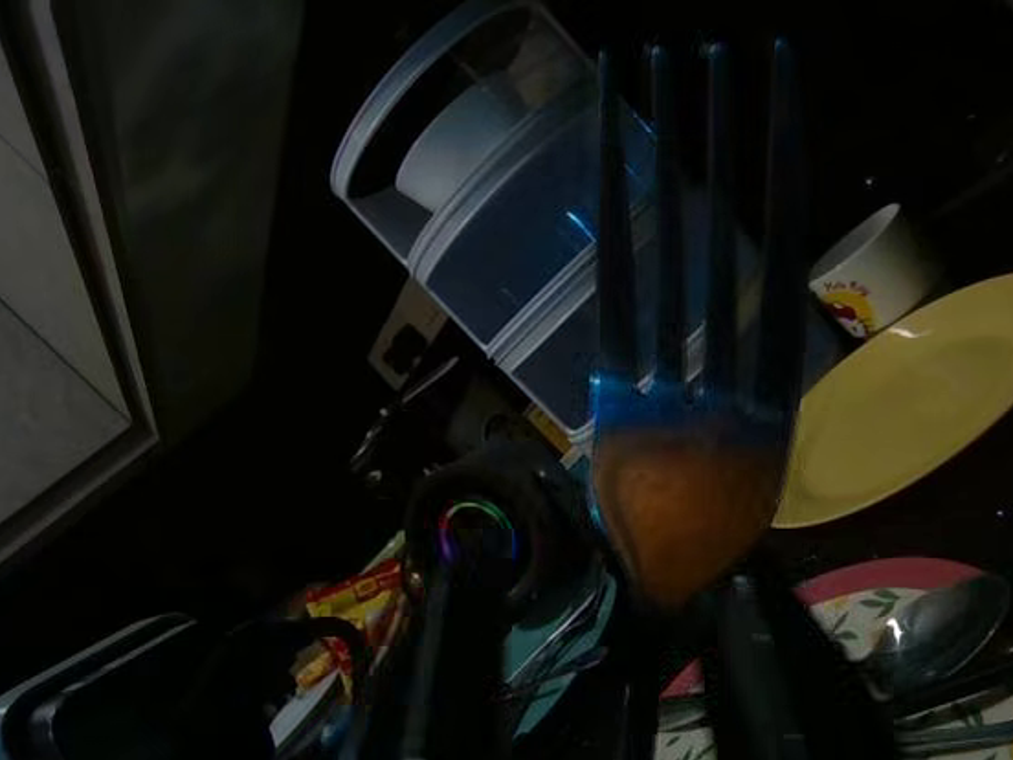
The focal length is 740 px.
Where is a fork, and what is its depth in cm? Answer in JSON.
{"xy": [690, 458], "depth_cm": 9.4}
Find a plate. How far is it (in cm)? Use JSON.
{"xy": [911, 399], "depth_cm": 46.4}
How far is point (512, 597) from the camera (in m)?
0.65
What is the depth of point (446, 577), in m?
0.09
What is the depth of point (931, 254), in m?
0.52
